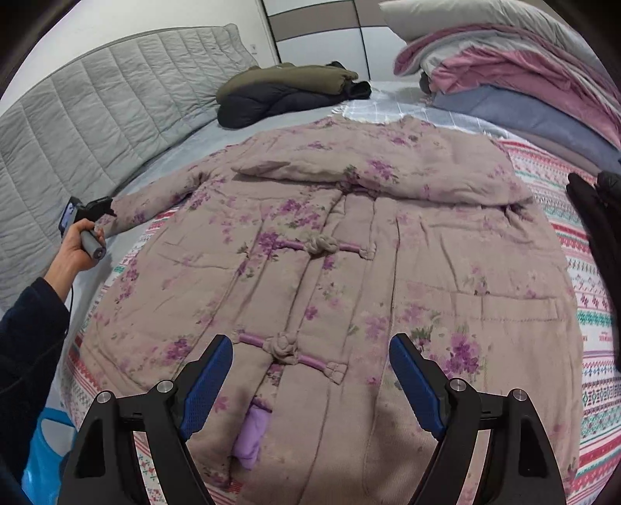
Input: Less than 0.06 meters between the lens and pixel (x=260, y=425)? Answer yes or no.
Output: No
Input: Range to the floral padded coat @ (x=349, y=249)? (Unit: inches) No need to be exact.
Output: 8
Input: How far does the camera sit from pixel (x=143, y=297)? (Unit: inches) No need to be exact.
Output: 7
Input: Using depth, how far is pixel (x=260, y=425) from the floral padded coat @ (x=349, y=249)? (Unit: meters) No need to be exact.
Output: 0.15
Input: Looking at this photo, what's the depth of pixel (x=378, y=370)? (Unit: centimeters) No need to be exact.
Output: 13
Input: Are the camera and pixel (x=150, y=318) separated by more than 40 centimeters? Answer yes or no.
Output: No
